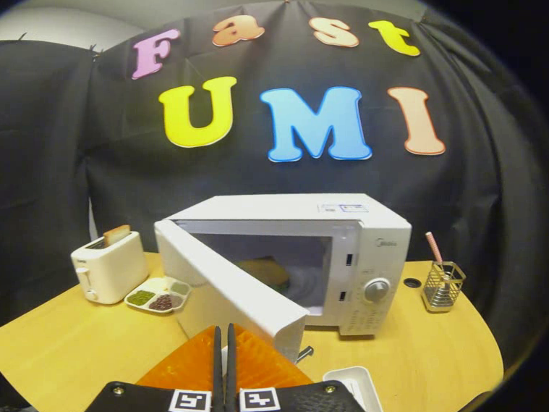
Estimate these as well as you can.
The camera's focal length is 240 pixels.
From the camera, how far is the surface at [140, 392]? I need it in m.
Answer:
Somewhere near 0.047 m.
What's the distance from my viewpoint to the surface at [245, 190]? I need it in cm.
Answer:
Maybe 82.2 cm.
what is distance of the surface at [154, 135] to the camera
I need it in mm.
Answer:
It's about 845 mm away.
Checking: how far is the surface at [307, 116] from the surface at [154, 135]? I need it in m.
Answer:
Around 0.602 m.
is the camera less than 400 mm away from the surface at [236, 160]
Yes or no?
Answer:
No
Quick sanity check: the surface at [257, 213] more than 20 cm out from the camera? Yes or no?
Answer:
Yes
